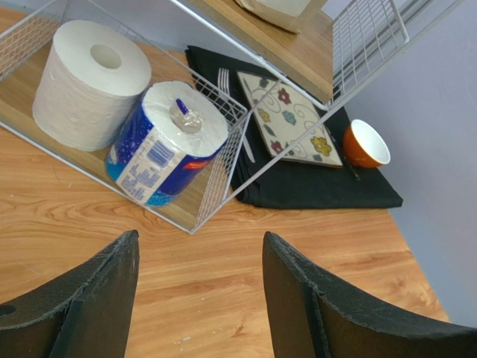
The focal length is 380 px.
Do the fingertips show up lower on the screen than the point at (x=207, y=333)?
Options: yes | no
no
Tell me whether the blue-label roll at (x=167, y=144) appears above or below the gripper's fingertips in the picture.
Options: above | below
above
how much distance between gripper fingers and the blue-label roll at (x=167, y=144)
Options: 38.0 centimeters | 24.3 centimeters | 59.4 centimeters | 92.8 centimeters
24.3 centimeters
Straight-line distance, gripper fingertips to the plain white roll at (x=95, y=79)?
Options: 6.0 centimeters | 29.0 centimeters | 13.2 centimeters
29.0 centimeters
